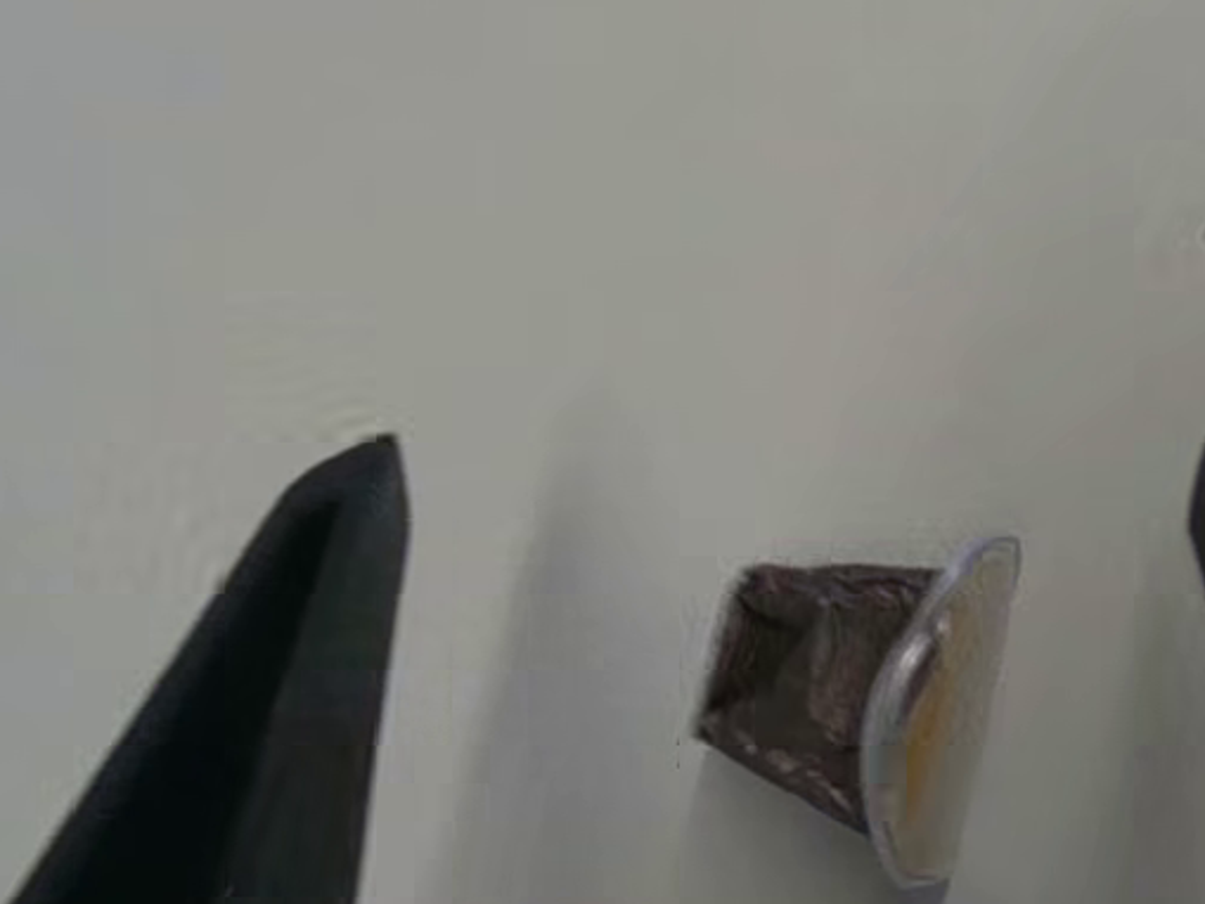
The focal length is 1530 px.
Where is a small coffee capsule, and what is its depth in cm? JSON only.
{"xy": [858, 706], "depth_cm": 15.0}
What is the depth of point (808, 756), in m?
0.153
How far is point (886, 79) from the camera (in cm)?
17.9
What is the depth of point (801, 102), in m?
0.180
